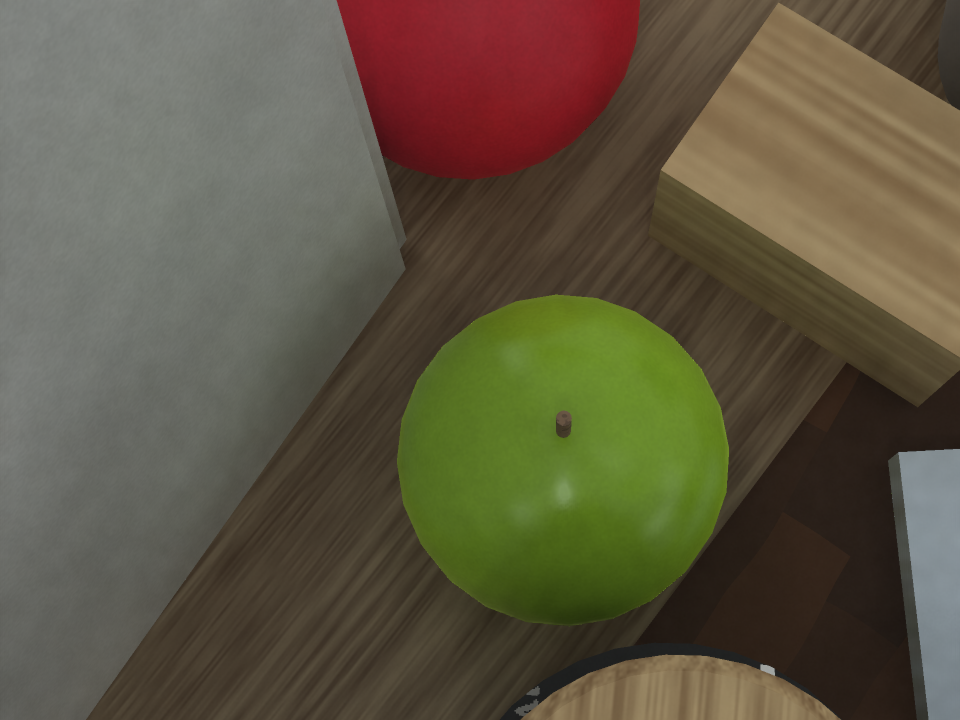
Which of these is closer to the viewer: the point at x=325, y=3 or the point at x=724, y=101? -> point at x=325, y=3
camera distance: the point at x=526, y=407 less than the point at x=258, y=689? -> yep
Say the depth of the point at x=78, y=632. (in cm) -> 26.8
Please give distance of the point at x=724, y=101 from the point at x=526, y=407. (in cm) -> 7.3
